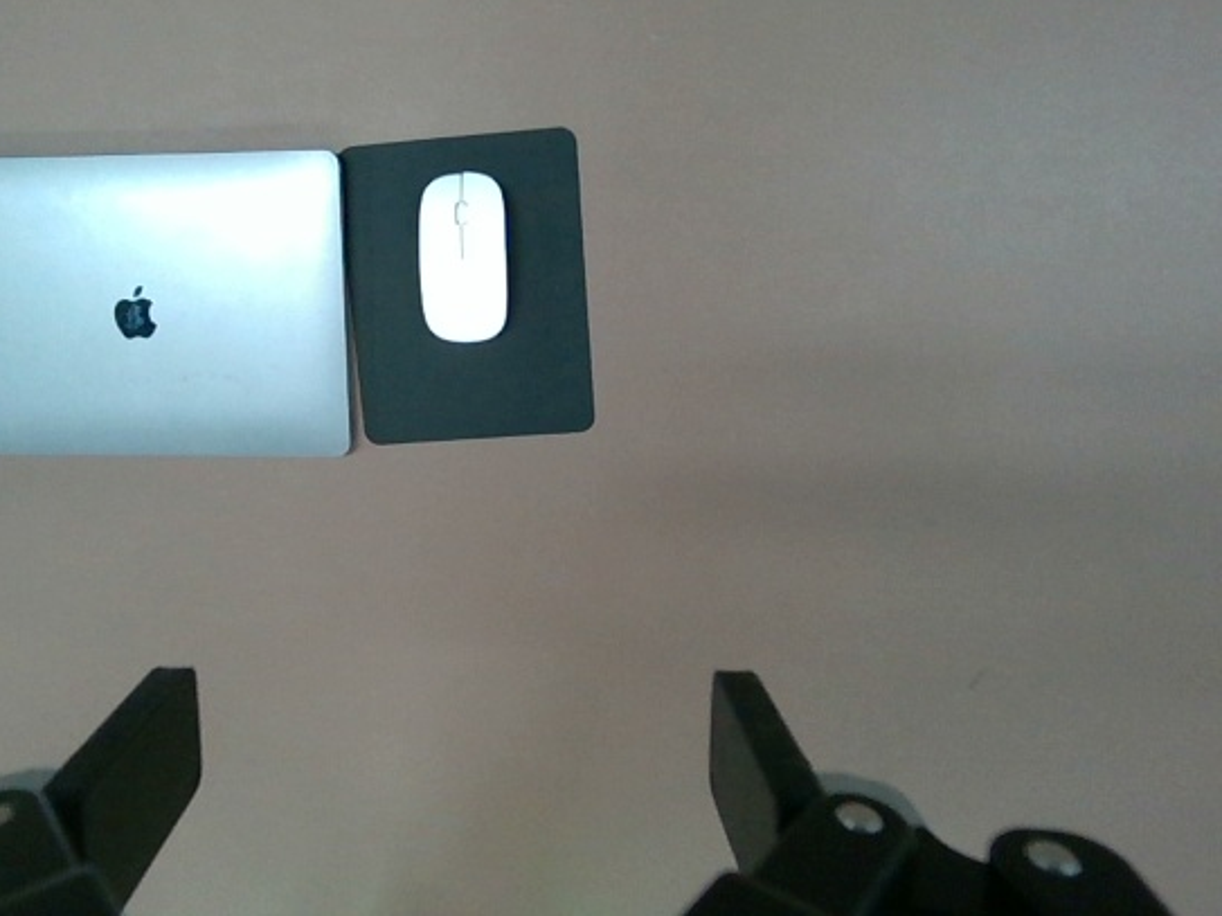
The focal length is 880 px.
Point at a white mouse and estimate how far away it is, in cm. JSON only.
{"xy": [464, 255], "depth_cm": 58.3}
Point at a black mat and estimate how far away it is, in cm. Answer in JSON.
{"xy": [534, 388], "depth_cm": 61.2}
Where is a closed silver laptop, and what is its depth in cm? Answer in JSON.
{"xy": [131, 309], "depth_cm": 61.0}
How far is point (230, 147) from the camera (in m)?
0.599
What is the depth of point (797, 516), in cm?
61.7
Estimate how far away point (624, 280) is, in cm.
59.8
